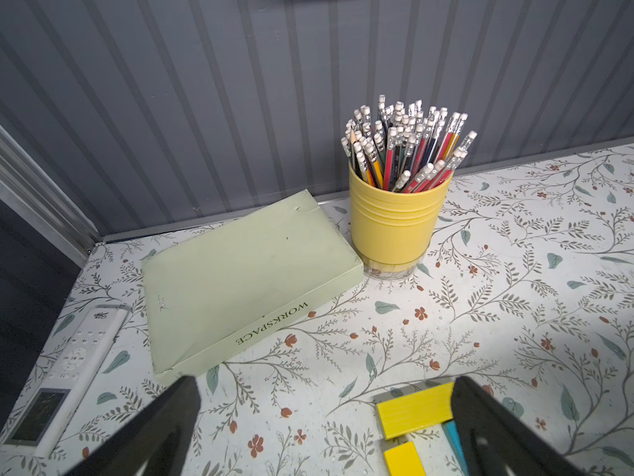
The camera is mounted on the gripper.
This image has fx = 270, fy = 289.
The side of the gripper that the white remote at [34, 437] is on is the left.
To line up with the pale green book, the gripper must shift left.
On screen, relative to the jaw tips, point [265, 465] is lower.
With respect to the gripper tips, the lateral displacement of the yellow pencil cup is 3.0 in to the right.
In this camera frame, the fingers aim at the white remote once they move down.
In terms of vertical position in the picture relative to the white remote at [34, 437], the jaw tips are further up.
